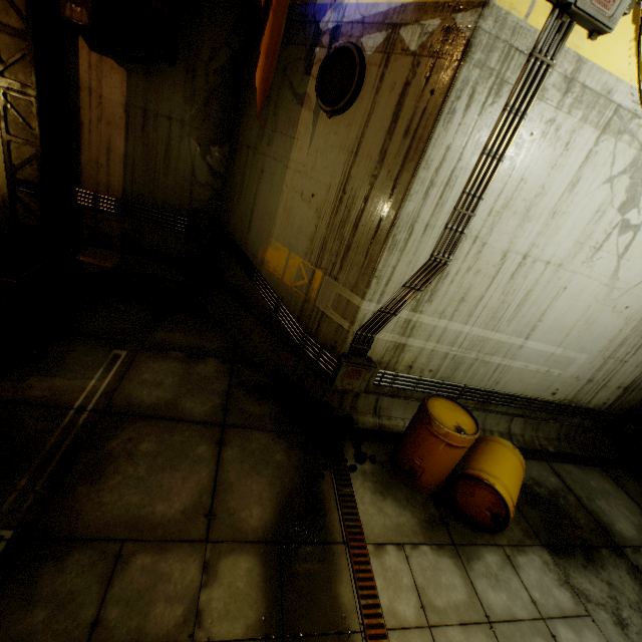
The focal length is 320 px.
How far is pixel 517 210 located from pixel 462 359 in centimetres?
243

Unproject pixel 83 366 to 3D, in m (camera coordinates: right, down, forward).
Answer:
(-3.41, 0.66, 4.61)

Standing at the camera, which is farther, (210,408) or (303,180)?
(303,180)

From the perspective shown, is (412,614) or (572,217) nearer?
(412,614)

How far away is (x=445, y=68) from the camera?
11.3ft

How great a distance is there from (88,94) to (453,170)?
20.9 feet

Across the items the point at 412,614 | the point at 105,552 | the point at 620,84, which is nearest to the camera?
the point at 105,552

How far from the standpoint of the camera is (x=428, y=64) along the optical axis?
3.56 m

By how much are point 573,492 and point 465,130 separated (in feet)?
20.2

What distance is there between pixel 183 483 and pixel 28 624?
1455mm

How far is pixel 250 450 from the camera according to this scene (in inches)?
168

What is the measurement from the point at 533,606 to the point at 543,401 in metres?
3.58

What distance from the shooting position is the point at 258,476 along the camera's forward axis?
3.99 metres

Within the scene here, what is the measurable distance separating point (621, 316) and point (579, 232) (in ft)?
6.84

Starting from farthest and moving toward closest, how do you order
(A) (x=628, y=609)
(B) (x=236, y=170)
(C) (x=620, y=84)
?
1. (B) (x=236, y=170)
2. (A) (x=628, y=609)
3. (C) (x=620, y=84)

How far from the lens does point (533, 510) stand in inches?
195

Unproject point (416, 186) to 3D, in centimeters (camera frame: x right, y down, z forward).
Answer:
(116, -163, 388)

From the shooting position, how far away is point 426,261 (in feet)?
14.4

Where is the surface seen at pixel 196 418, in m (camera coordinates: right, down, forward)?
(-1.73, 1.35, 4.45)

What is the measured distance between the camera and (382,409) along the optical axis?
562 cm

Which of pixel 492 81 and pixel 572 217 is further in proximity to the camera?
pixel 572 217

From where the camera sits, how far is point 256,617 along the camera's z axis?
2.84 m

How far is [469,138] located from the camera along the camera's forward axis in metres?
3.70
